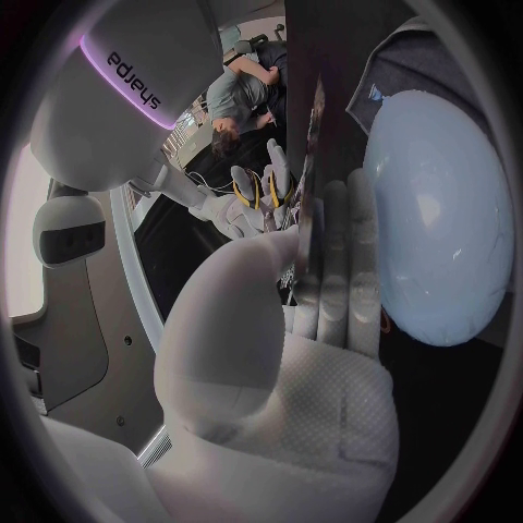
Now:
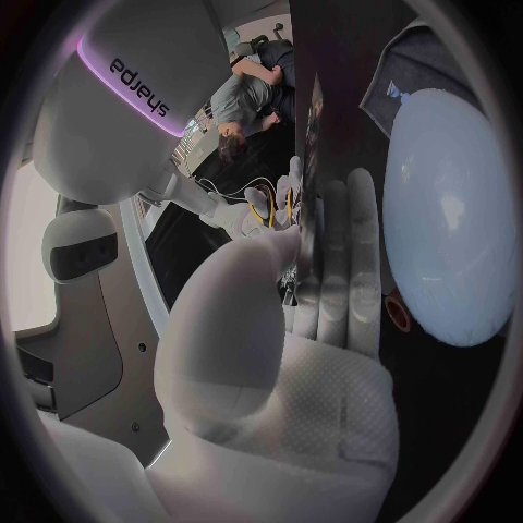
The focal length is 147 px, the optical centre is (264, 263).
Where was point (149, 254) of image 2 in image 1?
[138, 245]
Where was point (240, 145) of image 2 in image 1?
[233, 140]
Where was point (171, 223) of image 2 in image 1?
[161, 216]
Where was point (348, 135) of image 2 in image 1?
[334, 138]
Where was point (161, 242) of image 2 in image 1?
[150, 234]
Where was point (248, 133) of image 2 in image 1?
[243, 130]
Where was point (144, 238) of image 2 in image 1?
[133, 228]
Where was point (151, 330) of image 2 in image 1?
[137, 323]
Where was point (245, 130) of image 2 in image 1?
[240, 127]
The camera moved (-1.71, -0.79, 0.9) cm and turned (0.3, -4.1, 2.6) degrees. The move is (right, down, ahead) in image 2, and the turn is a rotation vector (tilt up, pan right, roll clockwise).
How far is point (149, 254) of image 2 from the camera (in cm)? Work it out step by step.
Match in image 1: (138, 245)
Lens distortion: too large to triangulate
Depth by eye ≈ 167.6 cm
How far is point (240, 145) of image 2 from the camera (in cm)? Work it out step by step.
Match in image 1: (233, 140)
Lens distortion: too large to triangulate
Depth by eye ≈ 93.0 cm
